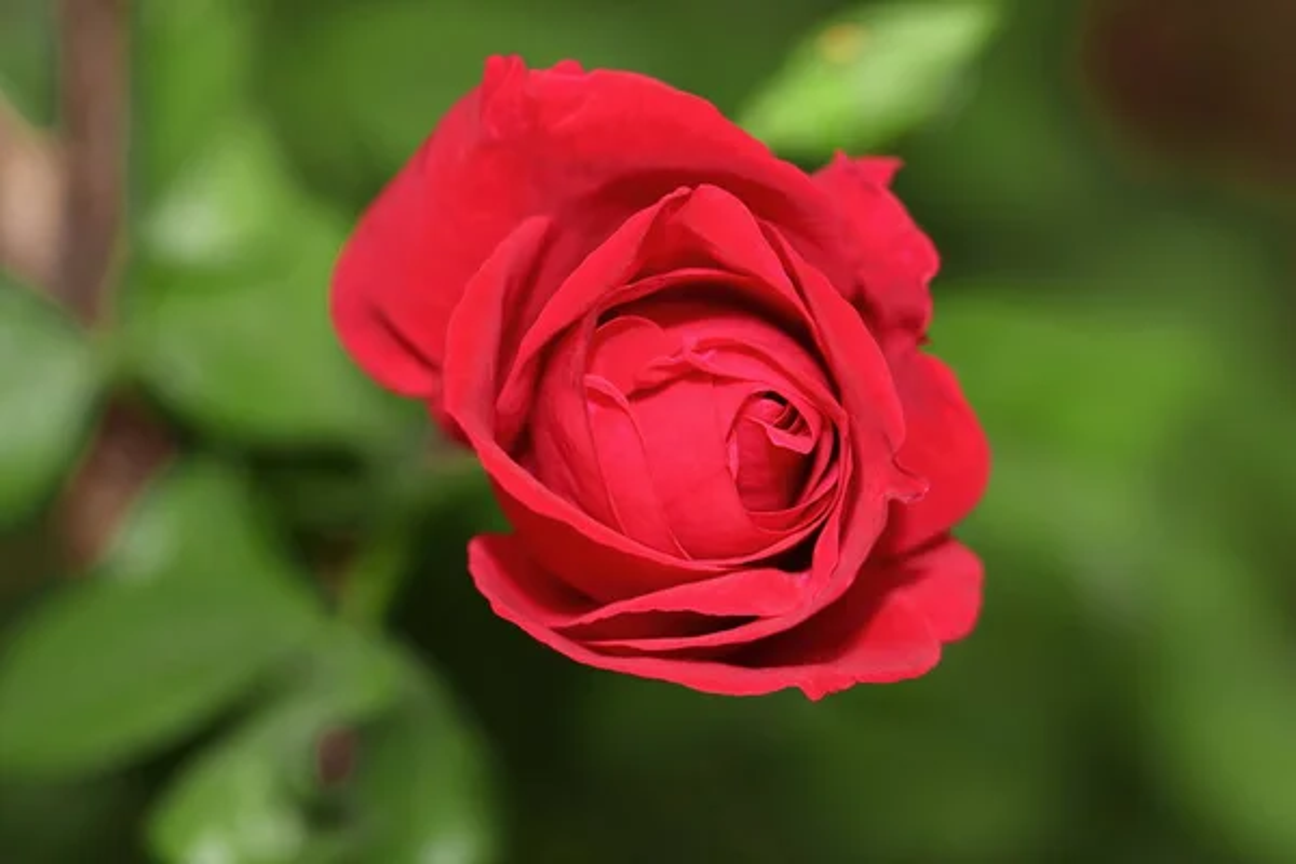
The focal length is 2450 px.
1. Does the inner petal swirl stretch wider than 2 inches?
no
2. Quick check: width of the red rose? I need it in inches. No need to be exact. Spell it out.
three inches
3. Give the 3D distance separating the inner petal swirl at column 692, row 426 and the outer rose petal at column 536, row 173. I need it in inches. No need to be exact. Spell it out.
one inch
